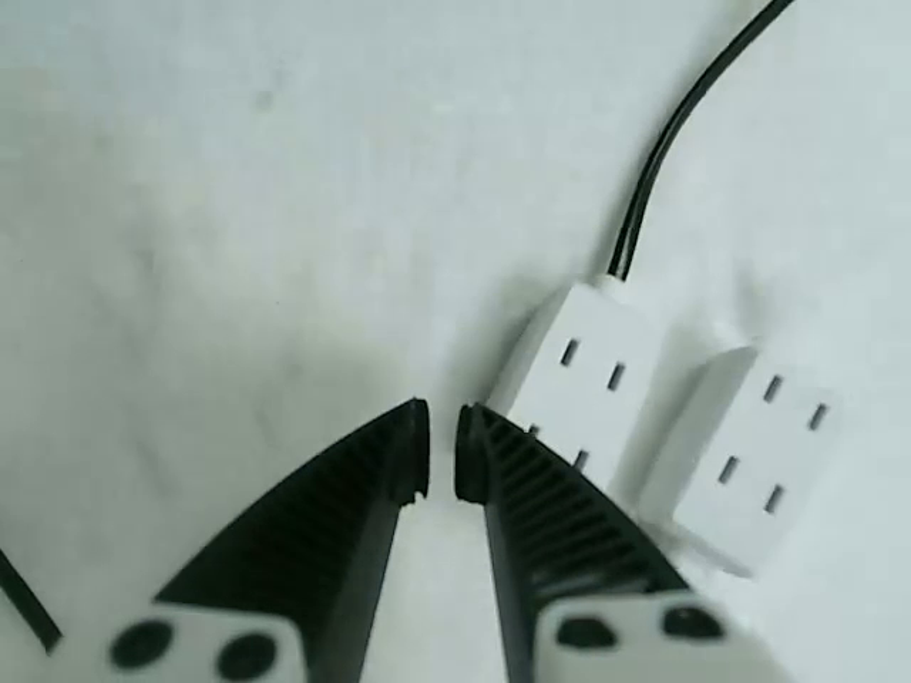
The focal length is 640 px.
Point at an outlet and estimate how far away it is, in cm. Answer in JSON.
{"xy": [577, 377], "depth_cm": 14.6}
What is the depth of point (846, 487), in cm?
16.7
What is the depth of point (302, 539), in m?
0.093
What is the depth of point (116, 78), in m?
0.171
